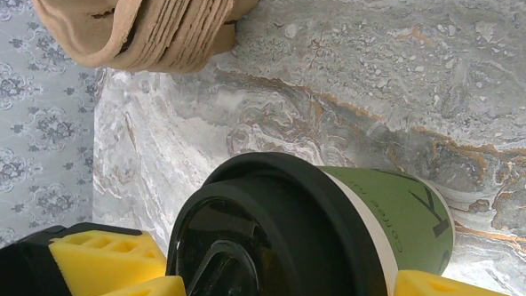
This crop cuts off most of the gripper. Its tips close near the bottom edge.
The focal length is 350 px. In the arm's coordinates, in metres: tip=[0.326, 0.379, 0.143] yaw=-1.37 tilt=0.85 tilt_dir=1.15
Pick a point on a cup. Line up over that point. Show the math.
Cup: at (391, 220)
Where the gripper would land: (289, 289)
Error right in the image: about 0.007 m
Error up in the image: about 0.013 m
Image right, in the arm's axes = (cos(yaw), sin(yaw)) = (cos(-1.37), sin(-1.37)) = (0.199, -0.980)
Image up, in the arm's axes = (-sin(yaw), cos(yaw)) = (0.980, 0.199)
Move = error right * image right + error up * image up = 0.007 * (0.199, -0.980) + 0.013 * (0.980, 0.199) = (0.014, -0.004) m
New position = tip + move = (0.326, 0.379) + (0.014, -0.004) = (0.340, 0.375) m
Length of the move = sqrt(0.014^2 + (-0.004)^2) = 0.015 m
Lined up before the move (within 0.02 m)? 0.015 < 0.02, so yes
